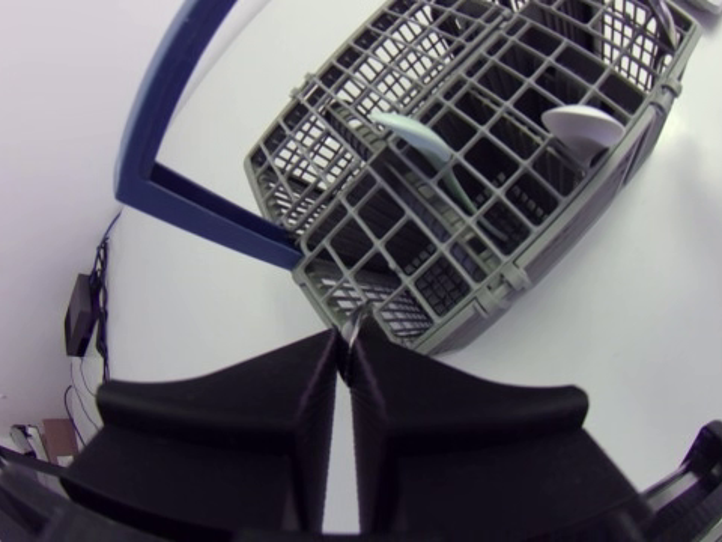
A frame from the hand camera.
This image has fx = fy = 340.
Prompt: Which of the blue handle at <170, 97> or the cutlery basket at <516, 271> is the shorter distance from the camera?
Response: the blue handle

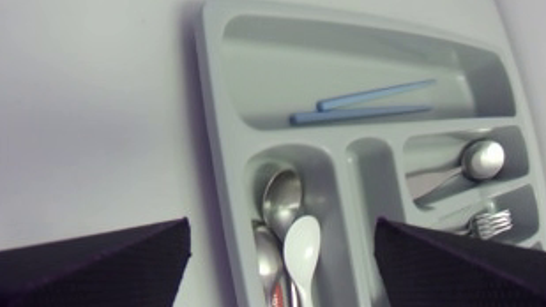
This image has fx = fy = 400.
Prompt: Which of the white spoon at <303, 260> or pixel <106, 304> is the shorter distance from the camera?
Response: pixel <106, 304>

